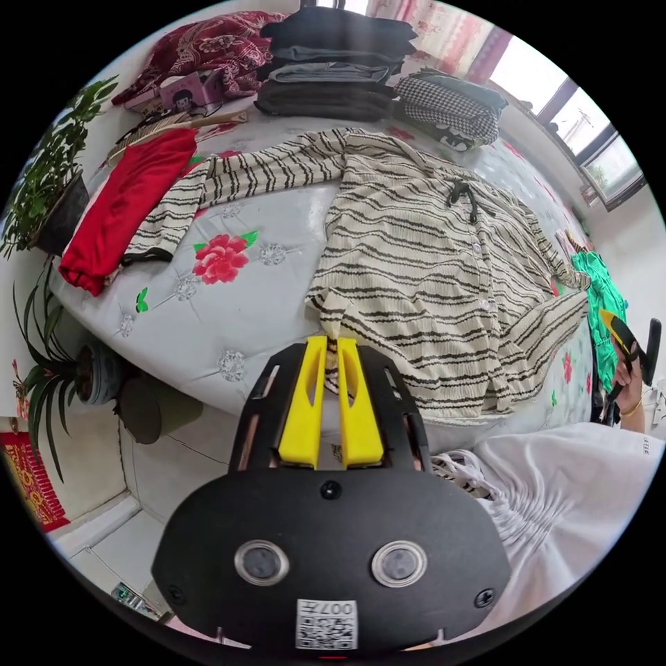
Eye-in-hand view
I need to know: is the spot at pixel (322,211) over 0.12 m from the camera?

yep

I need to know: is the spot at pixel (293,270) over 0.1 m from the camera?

yep

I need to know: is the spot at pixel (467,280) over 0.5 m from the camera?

nope

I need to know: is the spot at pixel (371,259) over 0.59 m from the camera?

nope

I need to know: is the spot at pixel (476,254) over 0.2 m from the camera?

yep

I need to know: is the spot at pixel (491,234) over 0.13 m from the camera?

yep

